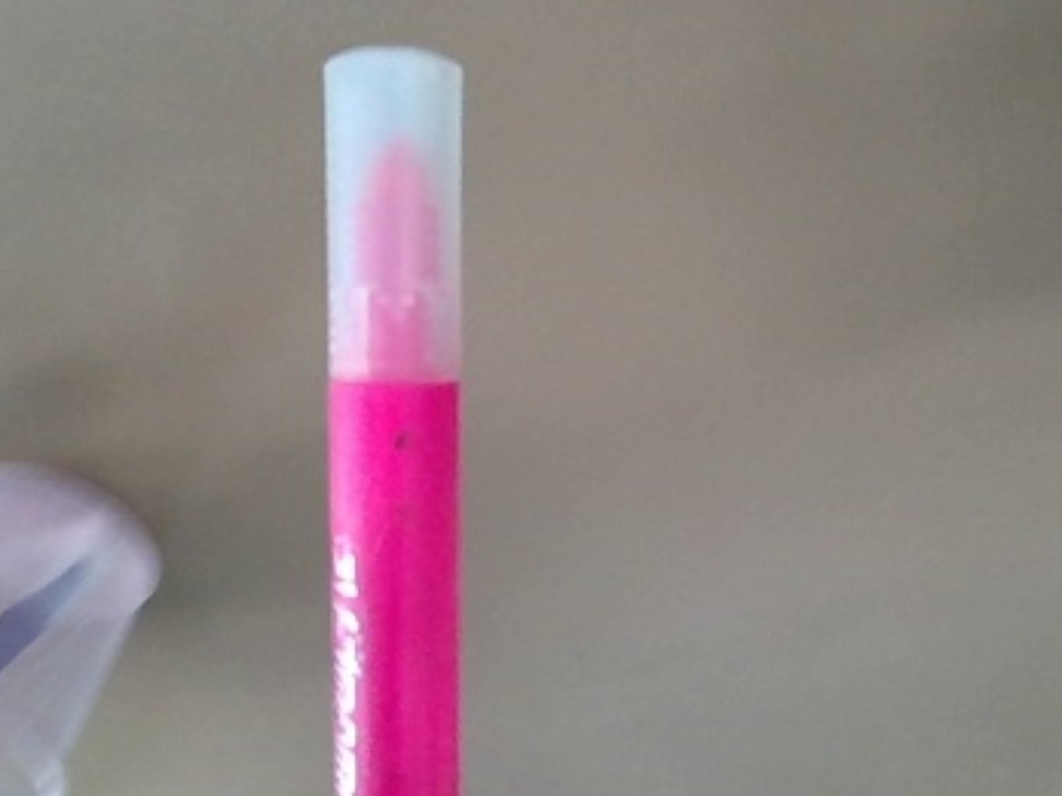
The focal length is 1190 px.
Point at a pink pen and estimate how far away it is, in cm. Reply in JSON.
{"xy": [393, 96], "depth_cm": 12.8}
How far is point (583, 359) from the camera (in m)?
0.347
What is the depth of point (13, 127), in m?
0.324
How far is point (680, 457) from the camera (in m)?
0.367
